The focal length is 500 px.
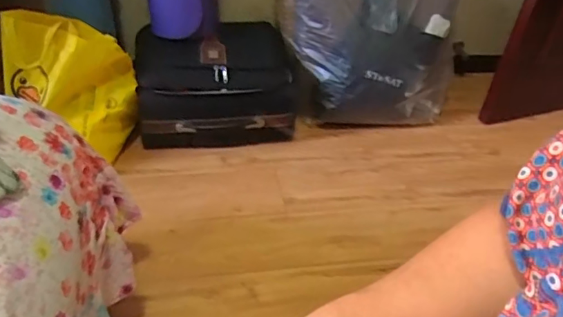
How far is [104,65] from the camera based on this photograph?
124.1cm

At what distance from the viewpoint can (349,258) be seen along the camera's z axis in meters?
1.141

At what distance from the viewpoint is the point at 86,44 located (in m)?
1.201

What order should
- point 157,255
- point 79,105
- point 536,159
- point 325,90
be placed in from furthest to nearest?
point 325,90 > point 79,105 > point 157,255 > point 536,159

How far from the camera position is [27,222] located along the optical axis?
56.9cm

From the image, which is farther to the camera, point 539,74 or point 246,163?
point 539,74

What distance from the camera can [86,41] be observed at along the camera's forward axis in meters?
1.198

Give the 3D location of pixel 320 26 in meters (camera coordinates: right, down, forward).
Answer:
(0.114, -0.382, 1.430)

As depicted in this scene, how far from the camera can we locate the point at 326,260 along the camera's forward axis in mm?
1131

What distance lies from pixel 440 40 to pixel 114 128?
99.1cm

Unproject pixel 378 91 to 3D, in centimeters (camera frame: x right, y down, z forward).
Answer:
(28.7, -19.8, 145.6)

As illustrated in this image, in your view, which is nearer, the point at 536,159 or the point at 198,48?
the point at 536,159

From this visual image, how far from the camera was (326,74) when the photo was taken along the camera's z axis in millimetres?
1490

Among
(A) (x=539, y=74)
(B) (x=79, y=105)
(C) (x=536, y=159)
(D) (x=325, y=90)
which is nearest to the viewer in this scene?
(C) (x=536, y=159)

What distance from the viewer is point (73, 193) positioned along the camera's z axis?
678 mm

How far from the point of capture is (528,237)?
1.156 feet

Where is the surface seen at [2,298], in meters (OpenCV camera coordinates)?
(-0.278, 0.139, 0.498)

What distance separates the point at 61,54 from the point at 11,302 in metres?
0.832

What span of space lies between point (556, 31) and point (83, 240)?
1.574m

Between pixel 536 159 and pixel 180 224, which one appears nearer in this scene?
pixel 536 159

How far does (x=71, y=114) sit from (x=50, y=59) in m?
0.148

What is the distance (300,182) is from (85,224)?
710 mm

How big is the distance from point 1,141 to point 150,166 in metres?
0.723
